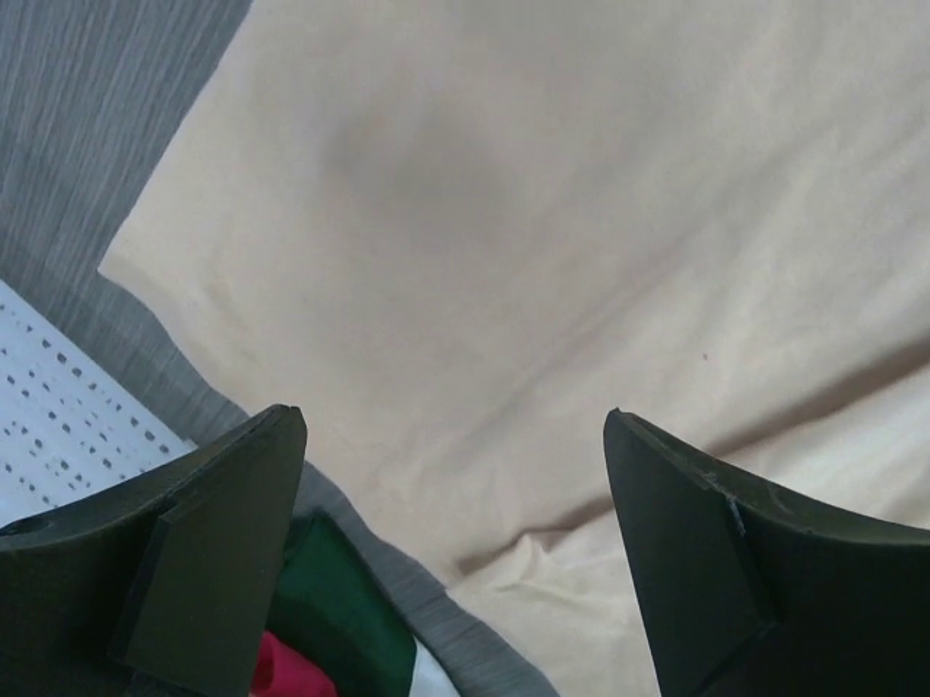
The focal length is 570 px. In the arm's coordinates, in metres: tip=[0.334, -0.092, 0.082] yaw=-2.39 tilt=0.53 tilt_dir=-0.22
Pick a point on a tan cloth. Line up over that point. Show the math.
Tan cloth: pixel (459, 228)
Going straight down, the gripper lands at: (513, 324)
Offset right in the picture: about -0.021 m
Offset up in the picture: about 0.035 m
Picture right, in the arm's axes = (cos(yaw), sin(yaw)) = (cos(-2.39), sin(-2.39)) = (-0.731, -0.683)
Picture up, in the arm's axes = (-sin(yaw), cos(yaw)) = (0.683, -0.731)
Move = offset right * picture right + offset up * picture up = -0.021 * (-0.731, -0.683) + 0.035 * (0.683, -0.731) = (0.039, -0.011) m
New position = tip + move = (0.334, -0.092) + (0.039, -0.011) = (0.373, -0.103) m
Distance to move = sqrt(0.039^2 + (-0.011)^2) = 0.041 m
Already lined up (within 0.02 m)? 0.041 >= 0.02, so no
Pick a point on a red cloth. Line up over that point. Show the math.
Red cloth: pixel (285, 674)
Going straight down, the gripper lands at: (513, 324)
Offset right in the picture: about -0.090 m
Offset up in the picture: about -0.166 m
Picture right, in the arm's axes = (cos(yaw), sin(yaw)) = (cos(-2.39), sin(-2.39)) = (-0.731, -0.683)
Picture up, in the arm's axes = (-sin(yaw), cos(yaw)) = (0.683, -0.731)
Move = offset right * picture right + offset up * picture up = -0.090 * (-0.731, -0.683) + (-0.166) * (0.683, -0.731) = (-0.048, 0.183) m
New position = tip + move = (0.334, -0.092) + (-0.048, 0.183) = (0.286, 0.091) m
Distance to move = sqrt((-0.048)^2 + 0.183^2) = 0.189 m
Already lined up (within 0.02 m)? 0.189 >= 0.02, so no
